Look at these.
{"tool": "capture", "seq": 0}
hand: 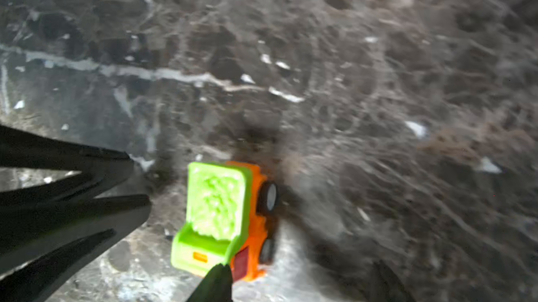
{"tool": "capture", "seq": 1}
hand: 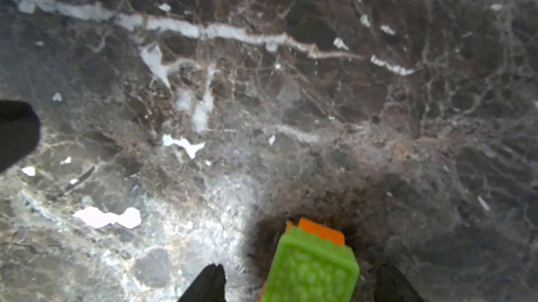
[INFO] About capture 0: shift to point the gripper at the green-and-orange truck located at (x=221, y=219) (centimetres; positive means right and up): (-3, 1)
